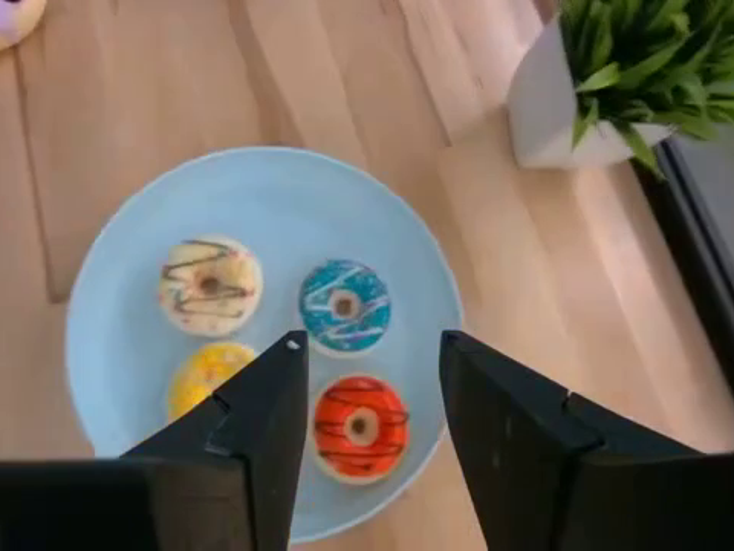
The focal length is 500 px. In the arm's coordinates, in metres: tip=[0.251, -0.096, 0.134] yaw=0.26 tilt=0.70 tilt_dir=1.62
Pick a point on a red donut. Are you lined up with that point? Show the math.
Red donut: pixel (360, 424)
Where the gripper would land if lowered straight down: (308, 404)
Gap right in the picture ≈ 0.022 m
Gap up in the picture ≈ -0.009 m
Picture right, in the arm's axes = (cos(yaw), sin(yaw)) = (cos(0.26), sin(0.26)) = (0.966, 0.257)
Picture up, in the arm's axes = (-sin(yaw), cos(yaw)) = (-0.257, 0.966)
Move = gap right × picture right + gap up × picture up = 0.022 × (0.966, 0.257) + (-0.009) × (-0.257, 0.966) = (0.024, -0.003) m
New position = tip + move = (0.251, -0.096) + (0.024, -0.003) = (0.275, -0.099) m
Length of the move = √(0.024² + (-0.003)²) = 0.024 m
Lined up (within 0.02 m)? 0.024 ≥ 0.02, so no
